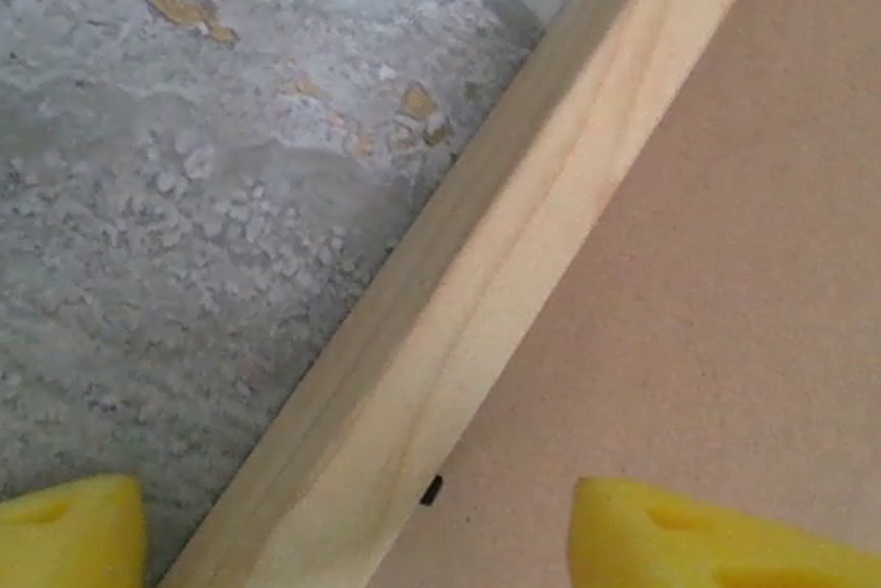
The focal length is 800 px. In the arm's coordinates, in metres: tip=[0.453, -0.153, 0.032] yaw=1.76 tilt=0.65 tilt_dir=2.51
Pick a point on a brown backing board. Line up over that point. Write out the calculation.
Brown backing board: pixel (757, 342)
Going straight down, the gripper lands at: (357, 523)
Offset right in the picture ≈ 0.089 m
Offset up in the picture ≈ 0.012 m
Picture right, in the arm's axes = (cos(yaw), sin(yaw)) = (cos(1.76), sin(1.76)) = (-0.188, 0.982)
Picture up, in the arm's axes = (-sin(yaw), cos(yaw)) = (-0.982, -0.188)
Move = offset right × picture right + offset up × picture up = 0.089 × (-0.188, 0.982) + 0.012 × (-0.982, -0.188) = (-0.029, 0.085) m
New position = tip + move = (0.453, -0.153) + (-0.029, 0.085) = (0.424, -0.068) m
Length of the move = √((-0.029)² + 0.085²) = 0.090 m
Lined up already (within 0.02 m)? 0.090 ≥ 0.02, so no
